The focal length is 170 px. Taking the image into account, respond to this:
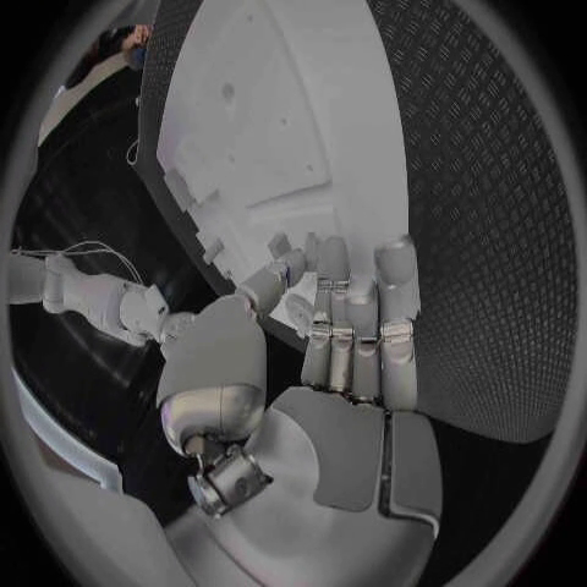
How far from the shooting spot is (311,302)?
22.6 cm

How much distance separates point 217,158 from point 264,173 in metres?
0.069

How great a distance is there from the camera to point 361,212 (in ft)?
0.352

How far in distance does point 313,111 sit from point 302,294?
6.86 inches

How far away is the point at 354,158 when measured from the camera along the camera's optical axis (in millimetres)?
87

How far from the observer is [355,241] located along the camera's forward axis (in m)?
0.126

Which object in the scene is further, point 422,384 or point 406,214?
point 422,384

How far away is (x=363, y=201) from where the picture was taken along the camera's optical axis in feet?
0.332

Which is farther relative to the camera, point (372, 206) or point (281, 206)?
point (281, 206)

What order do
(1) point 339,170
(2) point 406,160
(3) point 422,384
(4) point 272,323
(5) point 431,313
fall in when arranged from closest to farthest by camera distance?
(2) point 406,160, (1) point 339,170, (5) point 431,313, (3) point 422,384, (4) point 272,323

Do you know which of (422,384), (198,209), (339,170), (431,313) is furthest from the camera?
(198,209)

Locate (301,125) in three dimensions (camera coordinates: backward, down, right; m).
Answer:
(-0.082, -0.084, 0.004)

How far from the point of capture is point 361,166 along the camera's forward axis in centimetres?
8.8

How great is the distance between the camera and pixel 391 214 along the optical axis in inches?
3.78

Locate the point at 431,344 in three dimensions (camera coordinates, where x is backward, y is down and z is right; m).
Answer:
(-0.143, 0.044, 0.151)

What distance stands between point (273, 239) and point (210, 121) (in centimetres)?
11.6

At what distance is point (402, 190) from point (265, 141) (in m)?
0.099

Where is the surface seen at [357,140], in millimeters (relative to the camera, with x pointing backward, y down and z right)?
(-78, -74, 37)

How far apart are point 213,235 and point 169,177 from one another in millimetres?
108

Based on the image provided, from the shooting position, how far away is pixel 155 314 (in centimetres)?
26.4

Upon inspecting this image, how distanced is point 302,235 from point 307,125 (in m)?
0.076

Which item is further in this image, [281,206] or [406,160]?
[281,206]

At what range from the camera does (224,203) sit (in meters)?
0.193
